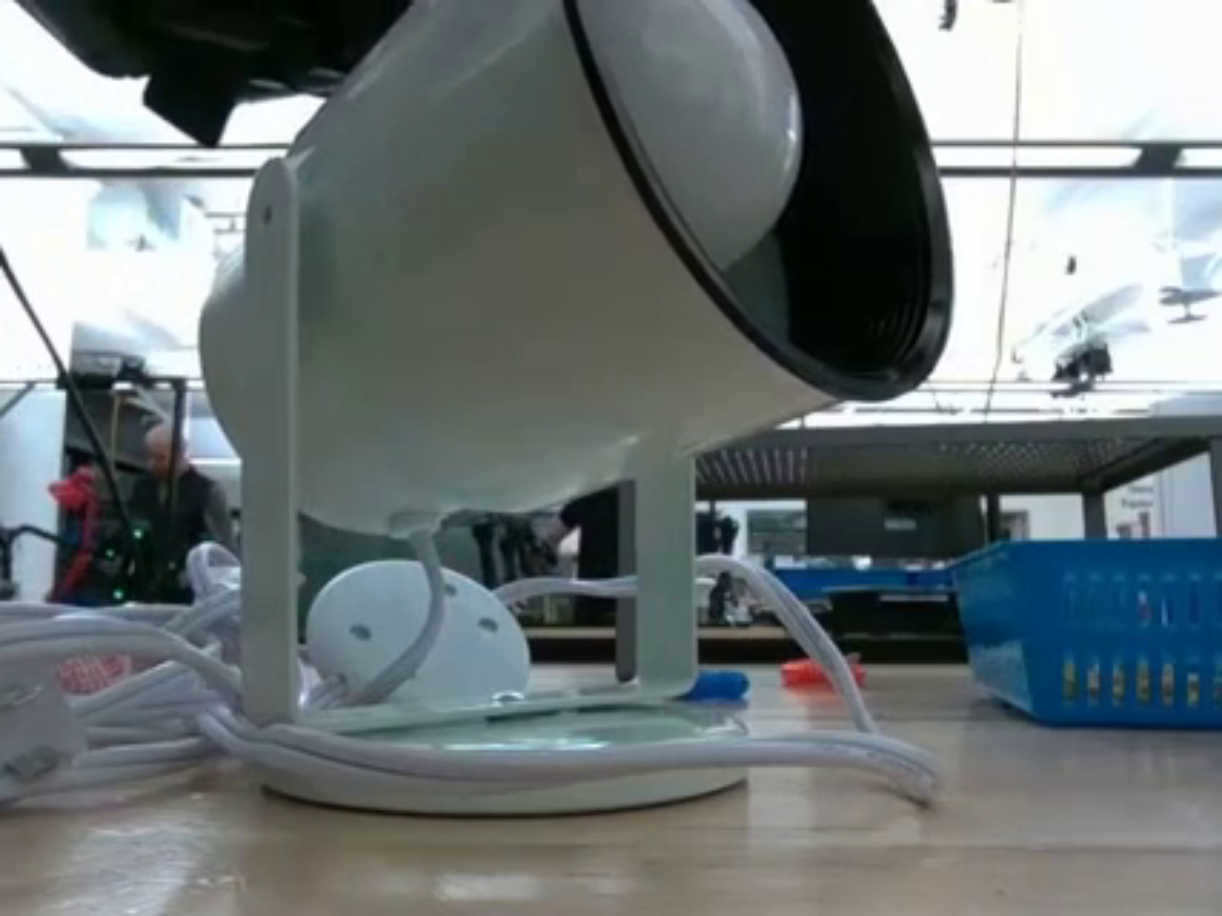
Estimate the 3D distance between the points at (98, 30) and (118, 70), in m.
0.029
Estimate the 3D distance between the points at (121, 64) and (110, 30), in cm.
2.4
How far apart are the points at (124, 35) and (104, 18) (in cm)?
1.4
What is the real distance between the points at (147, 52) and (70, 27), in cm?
3.3
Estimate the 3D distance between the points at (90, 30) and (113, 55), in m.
0.019
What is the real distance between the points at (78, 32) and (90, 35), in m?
0.004
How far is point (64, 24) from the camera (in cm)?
39.6
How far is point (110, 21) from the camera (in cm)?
39.7
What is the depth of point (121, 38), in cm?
40.8
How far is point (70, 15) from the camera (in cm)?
38.9
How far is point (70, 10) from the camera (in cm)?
38.5
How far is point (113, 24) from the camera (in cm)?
39.9
